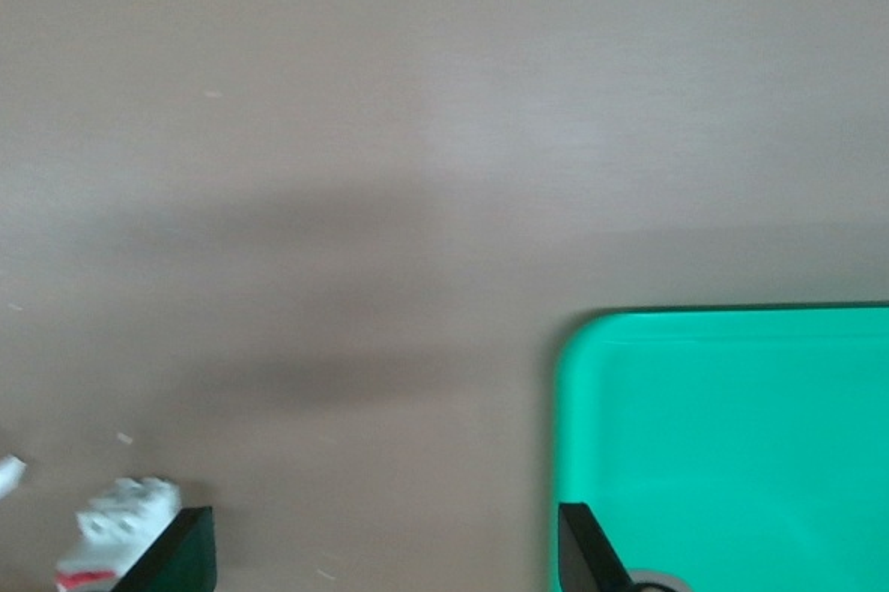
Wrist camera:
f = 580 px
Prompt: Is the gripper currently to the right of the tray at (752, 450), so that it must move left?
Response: No.

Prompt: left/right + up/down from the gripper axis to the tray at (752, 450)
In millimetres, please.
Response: Right 215 millimetres / down 53 millimetres.

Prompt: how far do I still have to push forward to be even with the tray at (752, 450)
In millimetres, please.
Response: Approximately 185 millimetres.

